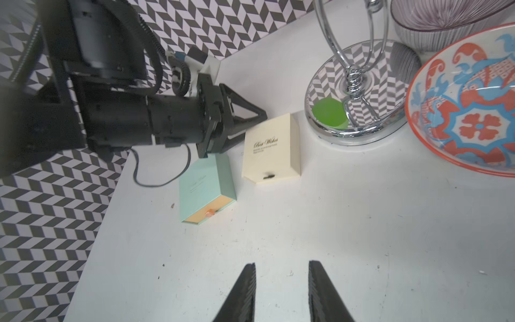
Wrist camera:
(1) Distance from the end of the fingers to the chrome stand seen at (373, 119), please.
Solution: Roughly 19.2cm
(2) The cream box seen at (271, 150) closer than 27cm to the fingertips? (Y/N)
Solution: Y
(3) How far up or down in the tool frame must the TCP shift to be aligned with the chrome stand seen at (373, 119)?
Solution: 3.7cm up
